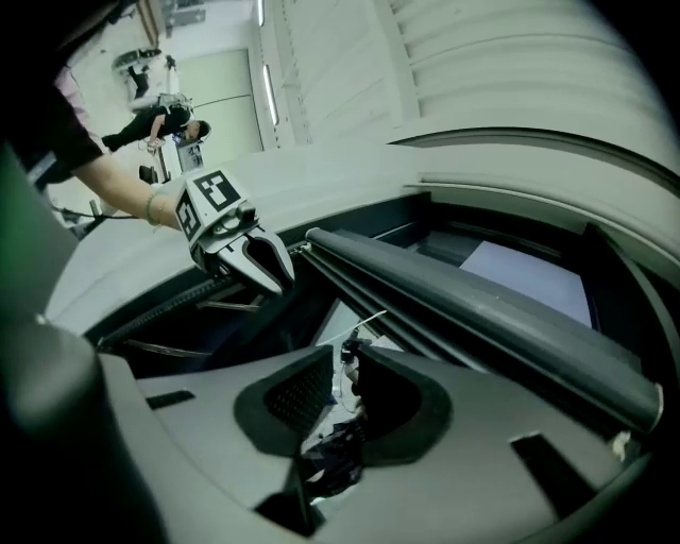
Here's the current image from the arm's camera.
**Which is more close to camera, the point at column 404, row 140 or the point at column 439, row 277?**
The point at column 439, row 277.

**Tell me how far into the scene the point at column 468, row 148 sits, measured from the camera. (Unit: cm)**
Around 47.8 centimetres.

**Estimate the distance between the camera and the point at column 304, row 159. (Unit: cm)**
Around 42.2 centimetres.

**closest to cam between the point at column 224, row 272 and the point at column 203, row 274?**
The point at column 224, row 272.

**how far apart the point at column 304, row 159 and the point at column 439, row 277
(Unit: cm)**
Around 47.2 centimetres.

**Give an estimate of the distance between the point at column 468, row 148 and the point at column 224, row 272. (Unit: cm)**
Around 91.2 centimetres.

